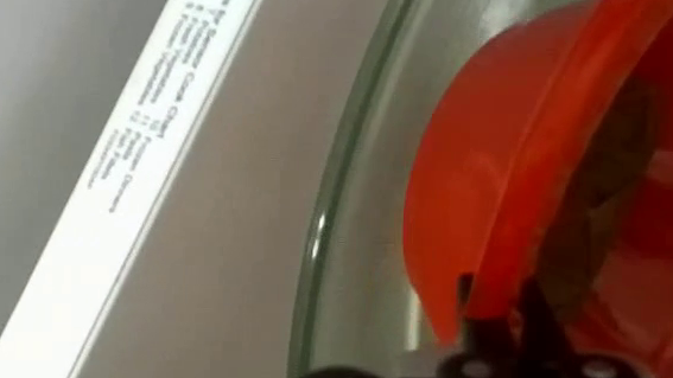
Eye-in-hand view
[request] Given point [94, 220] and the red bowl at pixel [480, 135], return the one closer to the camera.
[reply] red bowl at pixel [480, 135]
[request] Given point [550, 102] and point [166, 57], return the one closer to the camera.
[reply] point [550, 102]
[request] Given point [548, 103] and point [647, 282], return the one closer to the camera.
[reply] point [548, 103]
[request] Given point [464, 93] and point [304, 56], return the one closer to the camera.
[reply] point [464, 93]
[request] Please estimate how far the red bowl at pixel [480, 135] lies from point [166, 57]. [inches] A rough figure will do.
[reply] 3
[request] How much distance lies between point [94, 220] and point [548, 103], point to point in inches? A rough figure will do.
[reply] 5
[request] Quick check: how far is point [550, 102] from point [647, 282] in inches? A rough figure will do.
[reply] 5
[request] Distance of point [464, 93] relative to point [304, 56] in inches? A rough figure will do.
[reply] 2
